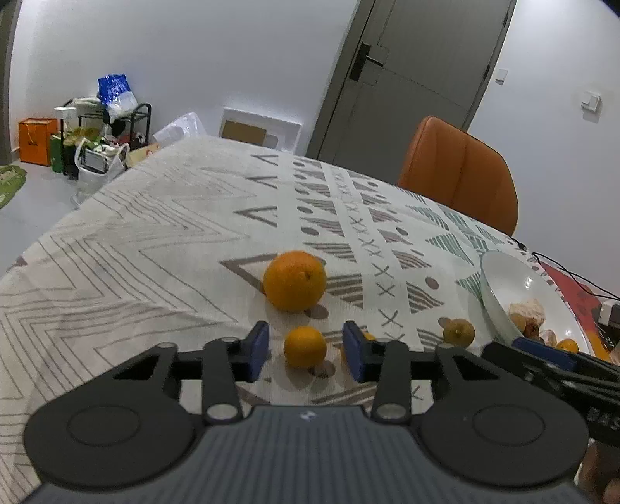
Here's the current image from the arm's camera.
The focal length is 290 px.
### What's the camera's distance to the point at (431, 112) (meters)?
Approx. 1.464 meters

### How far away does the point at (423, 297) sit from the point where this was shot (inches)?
Approx. 10.0 inches

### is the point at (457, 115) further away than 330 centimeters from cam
Nope

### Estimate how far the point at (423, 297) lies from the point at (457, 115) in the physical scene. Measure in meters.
Approx. 1.734 meters

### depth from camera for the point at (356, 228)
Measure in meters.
Approx. 0.324 meters

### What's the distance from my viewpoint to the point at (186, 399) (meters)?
Approx. 0.126 meters

